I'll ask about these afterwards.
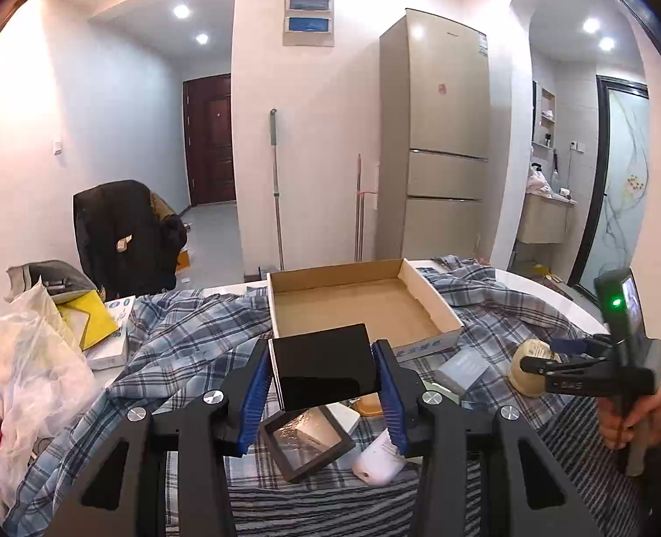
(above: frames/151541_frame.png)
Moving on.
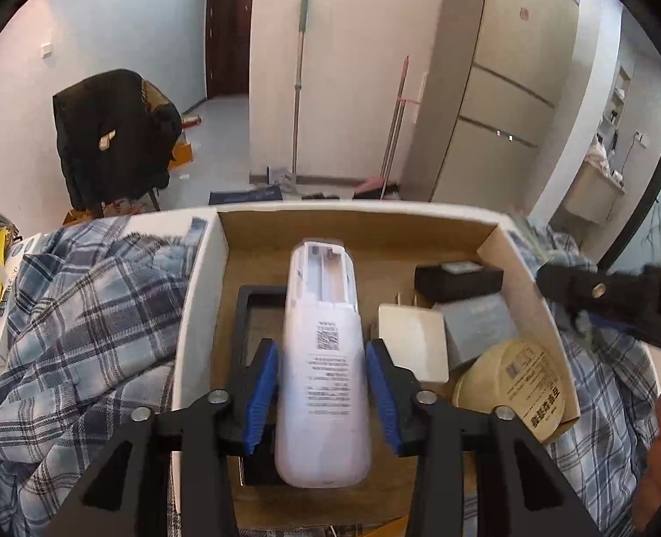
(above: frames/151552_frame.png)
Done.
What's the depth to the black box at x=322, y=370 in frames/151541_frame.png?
about 0.10 metres
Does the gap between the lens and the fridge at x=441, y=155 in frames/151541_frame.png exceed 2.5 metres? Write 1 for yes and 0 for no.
0
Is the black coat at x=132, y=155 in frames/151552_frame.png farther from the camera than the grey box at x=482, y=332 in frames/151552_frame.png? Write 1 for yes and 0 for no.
1
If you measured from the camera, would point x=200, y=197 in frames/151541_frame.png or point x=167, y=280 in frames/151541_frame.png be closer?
point x=167, y=280 in frames/151541_frame.png
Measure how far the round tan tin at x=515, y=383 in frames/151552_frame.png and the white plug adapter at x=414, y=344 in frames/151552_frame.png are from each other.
about 0.07 metres
